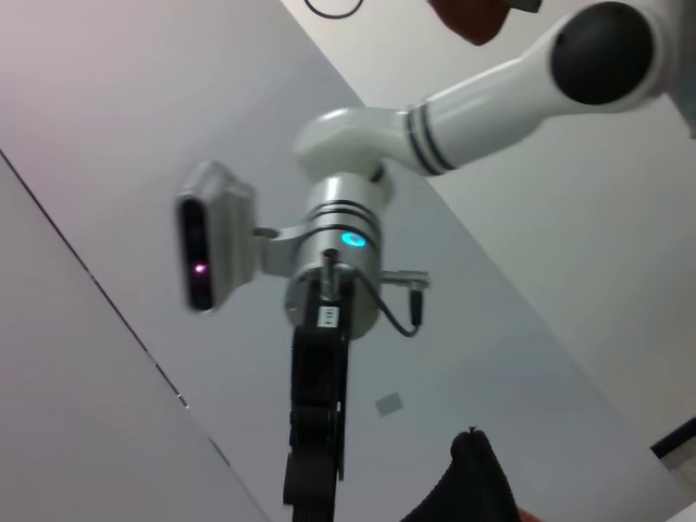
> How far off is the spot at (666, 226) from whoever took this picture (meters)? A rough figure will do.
1.58 meters.
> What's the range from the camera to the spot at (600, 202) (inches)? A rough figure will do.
62 inches.
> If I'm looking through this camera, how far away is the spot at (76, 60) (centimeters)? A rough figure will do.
82 centimeters.
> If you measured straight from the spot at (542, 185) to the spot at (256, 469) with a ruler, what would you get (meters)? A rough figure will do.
1.09 meters.
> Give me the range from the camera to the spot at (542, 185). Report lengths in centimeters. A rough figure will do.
159 centimeters.
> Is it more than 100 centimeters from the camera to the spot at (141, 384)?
Nope.
